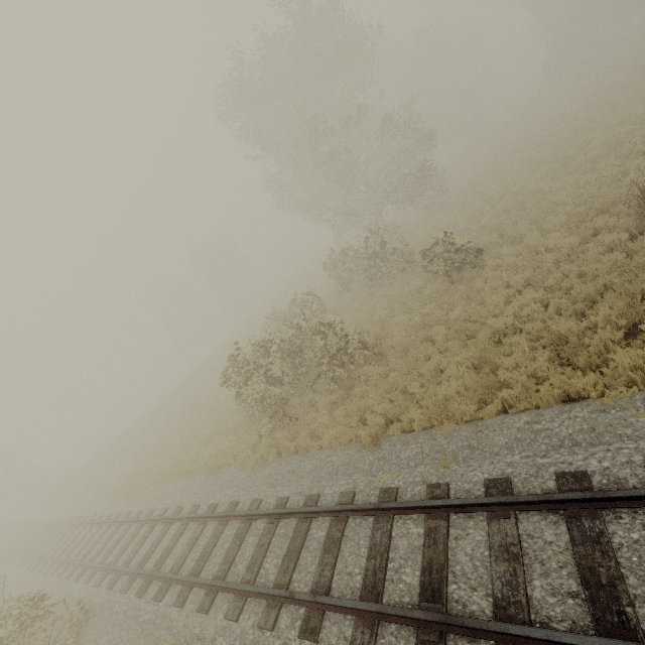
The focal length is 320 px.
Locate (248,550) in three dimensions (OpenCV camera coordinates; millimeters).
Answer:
(-1725, 5317, 7512)

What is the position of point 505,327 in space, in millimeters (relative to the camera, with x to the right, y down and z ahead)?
(5069, 126, 8938)

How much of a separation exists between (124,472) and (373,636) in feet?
67.5

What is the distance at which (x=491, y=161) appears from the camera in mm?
26750

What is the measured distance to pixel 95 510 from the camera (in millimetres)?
16172

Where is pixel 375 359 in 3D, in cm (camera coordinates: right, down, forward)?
(189, 131, 1152)

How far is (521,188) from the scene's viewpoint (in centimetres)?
1636

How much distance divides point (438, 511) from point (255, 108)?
2525 centimetres

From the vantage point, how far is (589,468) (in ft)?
15.4

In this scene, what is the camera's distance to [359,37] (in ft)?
69.9

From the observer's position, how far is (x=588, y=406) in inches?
221

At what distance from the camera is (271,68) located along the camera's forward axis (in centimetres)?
2152

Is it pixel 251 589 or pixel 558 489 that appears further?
pixel 251 589

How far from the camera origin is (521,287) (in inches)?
409

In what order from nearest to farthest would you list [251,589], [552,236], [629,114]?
[251,589] → [552,236] → [629,114]

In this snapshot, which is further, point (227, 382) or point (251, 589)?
point (227, 382)

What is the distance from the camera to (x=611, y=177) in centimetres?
1176

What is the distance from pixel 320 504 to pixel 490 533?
12.2 feet

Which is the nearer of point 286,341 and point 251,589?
point 251,589

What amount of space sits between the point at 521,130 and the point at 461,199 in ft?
45.3

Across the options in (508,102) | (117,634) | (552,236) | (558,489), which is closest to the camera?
(558,489)
